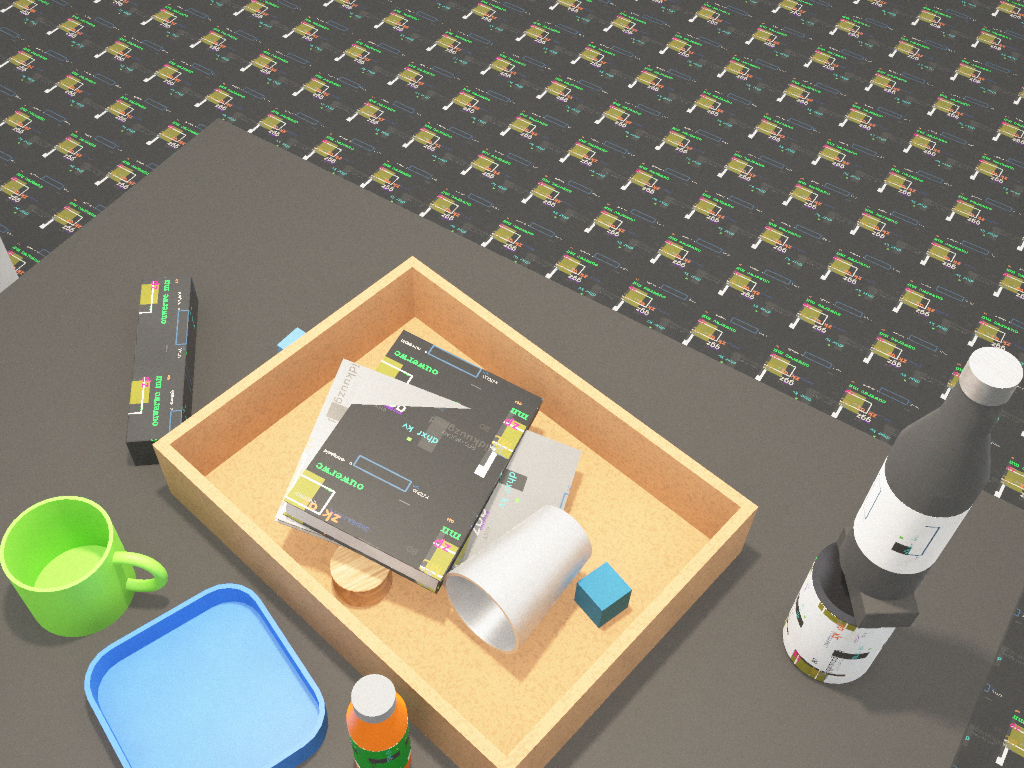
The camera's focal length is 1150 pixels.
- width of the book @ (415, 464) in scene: 0.140m
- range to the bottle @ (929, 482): 0.712m
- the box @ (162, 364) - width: 0.053m
